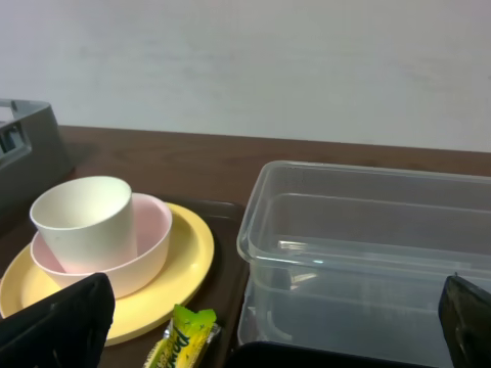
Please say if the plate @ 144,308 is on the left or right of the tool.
left
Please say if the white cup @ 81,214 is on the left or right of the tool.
left
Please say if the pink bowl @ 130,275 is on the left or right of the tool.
left
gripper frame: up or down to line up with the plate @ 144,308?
down
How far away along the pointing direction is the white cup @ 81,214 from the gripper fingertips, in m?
approximately 0.180 metres
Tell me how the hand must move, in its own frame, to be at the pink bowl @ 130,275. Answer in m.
0.121 metres to the left, 0.116 metres down, 0.149 metres forward
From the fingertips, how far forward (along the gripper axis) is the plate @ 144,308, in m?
approximately 0.141 metres
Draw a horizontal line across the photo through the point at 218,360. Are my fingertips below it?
no
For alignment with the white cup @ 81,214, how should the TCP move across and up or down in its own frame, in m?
0.169 metres to the left, 0.075 metres down
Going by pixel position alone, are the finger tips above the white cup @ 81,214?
no
